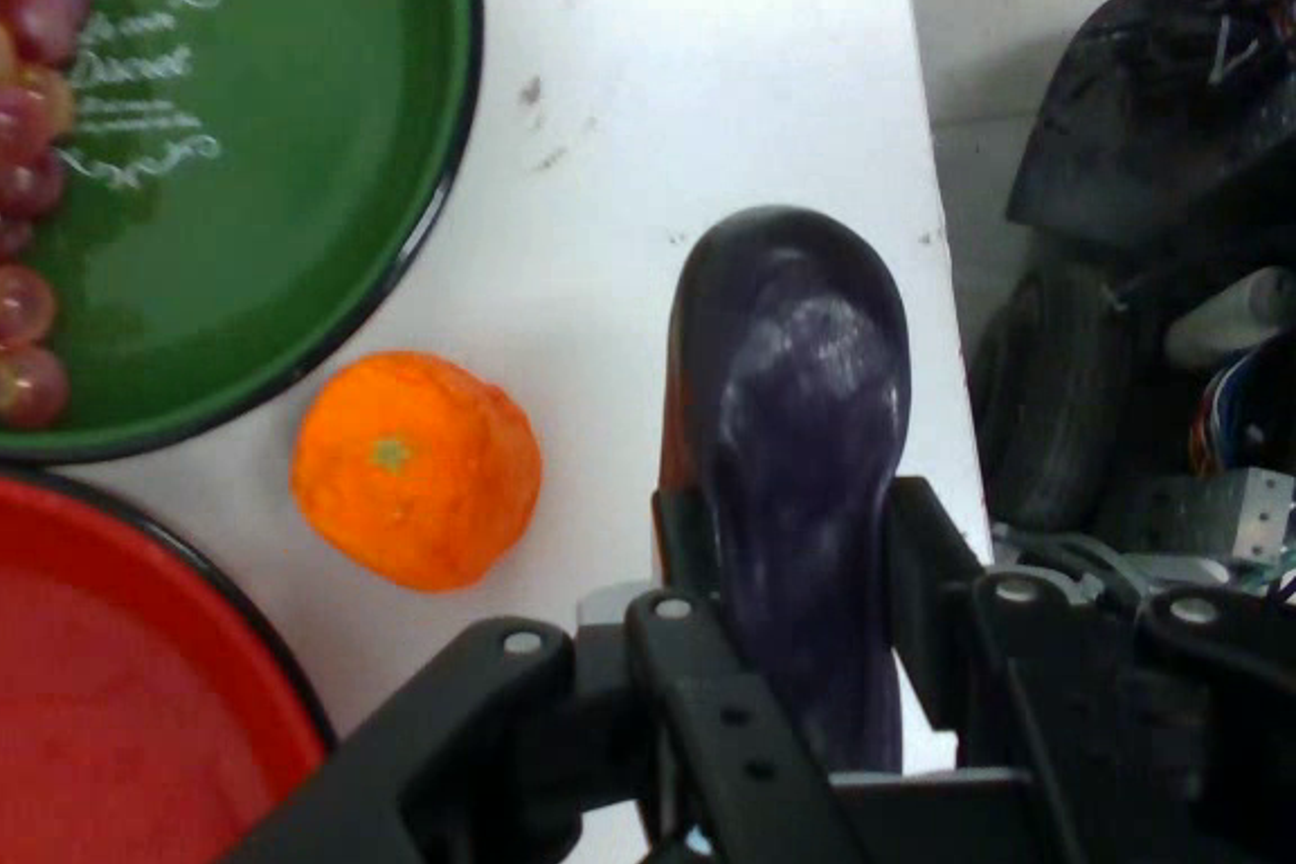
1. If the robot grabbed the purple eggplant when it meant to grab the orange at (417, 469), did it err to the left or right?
right
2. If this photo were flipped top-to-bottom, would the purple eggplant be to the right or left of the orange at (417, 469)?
right
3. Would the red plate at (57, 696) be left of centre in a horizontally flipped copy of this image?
no
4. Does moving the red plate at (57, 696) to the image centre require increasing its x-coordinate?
yes
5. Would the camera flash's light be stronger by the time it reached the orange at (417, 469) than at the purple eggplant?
no
